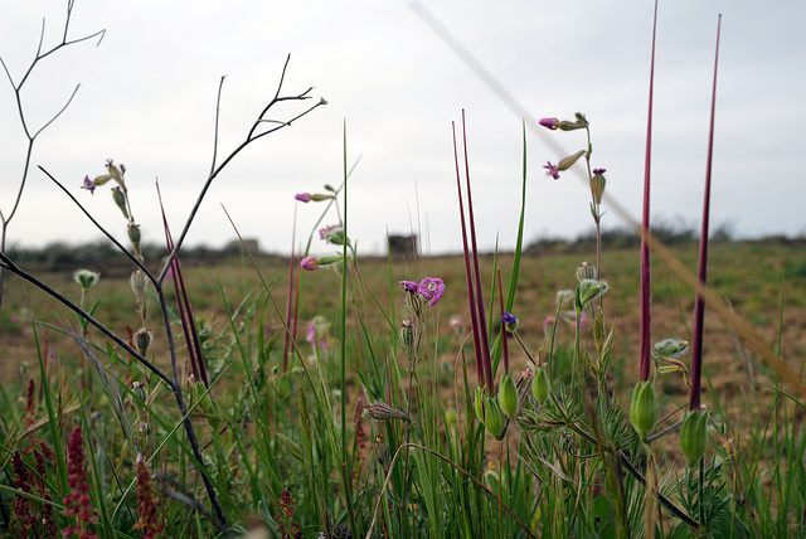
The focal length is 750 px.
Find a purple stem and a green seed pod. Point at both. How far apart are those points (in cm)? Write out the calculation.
Purple stem: pixel (704, 261), depth ~ 16.4 cm
Green seed pod: pixel (644, 409), depth ~ 17.5 cm
Difference in the image plane ~ 3.6 cm
Depth difference = 17.5 - 16.4 = 1.1 cm
Distance = sqrt(difference in the image plane**2 + depth difference**2) = sqrt(3.6**2 + 1.1**2) = 3.8 cm
